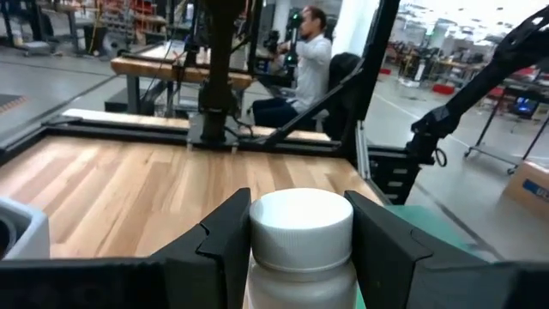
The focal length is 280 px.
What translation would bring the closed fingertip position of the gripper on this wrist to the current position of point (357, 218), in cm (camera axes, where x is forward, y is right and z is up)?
(-2.1, 1.6, 0.0)

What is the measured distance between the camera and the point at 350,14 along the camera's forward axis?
3.695m

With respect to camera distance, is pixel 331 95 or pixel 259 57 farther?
pixel 259 57

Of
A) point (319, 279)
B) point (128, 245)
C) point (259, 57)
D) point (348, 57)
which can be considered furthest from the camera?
point (259, 57)

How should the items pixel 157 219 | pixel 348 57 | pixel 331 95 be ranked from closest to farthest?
pixel 157 219, pixel 331 95, pixel 348 57

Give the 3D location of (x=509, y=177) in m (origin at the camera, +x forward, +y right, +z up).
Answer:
(3.116, 2.649, -0.231)

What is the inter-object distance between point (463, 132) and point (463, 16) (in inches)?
89.33

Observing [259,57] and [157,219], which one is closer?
[157,219]

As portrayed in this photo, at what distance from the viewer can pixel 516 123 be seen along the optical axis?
4566mm

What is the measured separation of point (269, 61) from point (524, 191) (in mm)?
2586

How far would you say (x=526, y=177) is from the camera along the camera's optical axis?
248.9 centimetres

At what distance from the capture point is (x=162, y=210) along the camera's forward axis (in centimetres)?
45.3

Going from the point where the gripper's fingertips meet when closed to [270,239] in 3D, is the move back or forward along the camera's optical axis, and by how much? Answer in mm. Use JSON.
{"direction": "back", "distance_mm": 27}

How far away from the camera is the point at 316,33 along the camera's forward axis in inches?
85.29

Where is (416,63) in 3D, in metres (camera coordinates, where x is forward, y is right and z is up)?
(5.353, 2.718, 1.801)

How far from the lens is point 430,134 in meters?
0.782

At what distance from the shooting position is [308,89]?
2279mm

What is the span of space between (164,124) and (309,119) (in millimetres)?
406

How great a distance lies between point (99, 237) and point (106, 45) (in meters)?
6.023

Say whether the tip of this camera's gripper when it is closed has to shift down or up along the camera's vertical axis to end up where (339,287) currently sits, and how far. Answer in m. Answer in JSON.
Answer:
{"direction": "down", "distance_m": 0.020}

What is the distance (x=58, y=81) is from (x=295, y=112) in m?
3.542

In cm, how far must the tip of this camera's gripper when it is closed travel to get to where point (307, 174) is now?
54.6

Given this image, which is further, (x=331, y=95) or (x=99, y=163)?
(x=331, y=95)

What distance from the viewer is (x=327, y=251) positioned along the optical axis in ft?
0.268

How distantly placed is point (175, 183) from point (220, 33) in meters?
0.300

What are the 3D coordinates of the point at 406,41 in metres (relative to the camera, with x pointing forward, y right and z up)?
(5.317, 2.504, 2.220)

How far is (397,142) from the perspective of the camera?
11.175 feet
